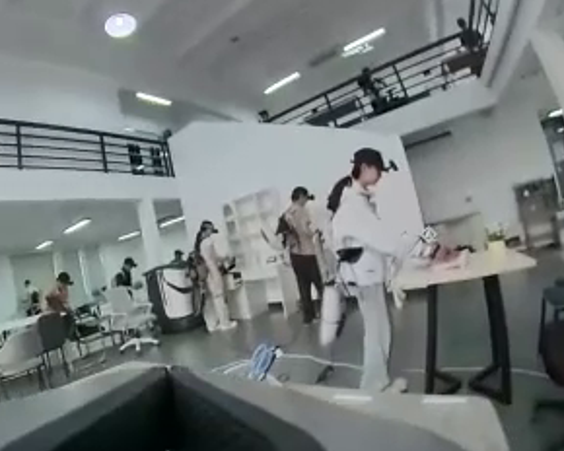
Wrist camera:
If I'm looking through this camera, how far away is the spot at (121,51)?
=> It's 187.8 inches away.
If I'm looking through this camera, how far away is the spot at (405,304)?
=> It's 142.8 inches away.
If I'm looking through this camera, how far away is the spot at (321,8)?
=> It's 216.6 inches away.
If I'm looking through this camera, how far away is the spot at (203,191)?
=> It's 198.3 inches away.
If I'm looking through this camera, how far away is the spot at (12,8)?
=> It's 108.9 inches away.
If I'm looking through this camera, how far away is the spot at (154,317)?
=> It's 141.1 inches away.
